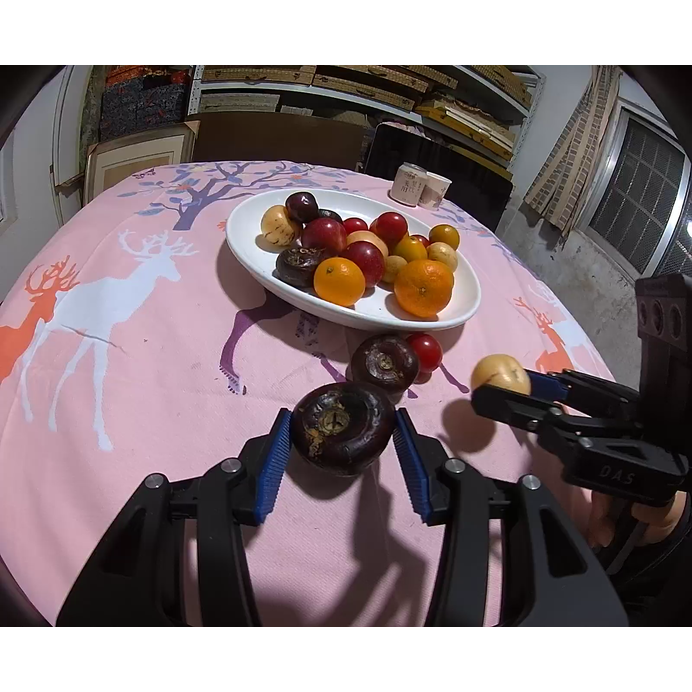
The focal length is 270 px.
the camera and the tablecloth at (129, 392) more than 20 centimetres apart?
no

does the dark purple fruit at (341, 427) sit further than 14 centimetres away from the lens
no

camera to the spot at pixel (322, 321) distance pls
About 19.3 centimetres from the camera.

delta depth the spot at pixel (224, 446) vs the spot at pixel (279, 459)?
Around 2.7 centimetres deeper.

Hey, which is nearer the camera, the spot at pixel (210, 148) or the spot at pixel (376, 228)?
The spot at pixel (376, 228) sits closer.

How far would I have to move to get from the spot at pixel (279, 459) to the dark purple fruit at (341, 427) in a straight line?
I get 2.9 centimetres.

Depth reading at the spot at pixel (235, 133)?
86.4 centimetres or so.

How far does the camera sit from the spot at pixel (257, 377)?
Depth: 15.1 centimetres.

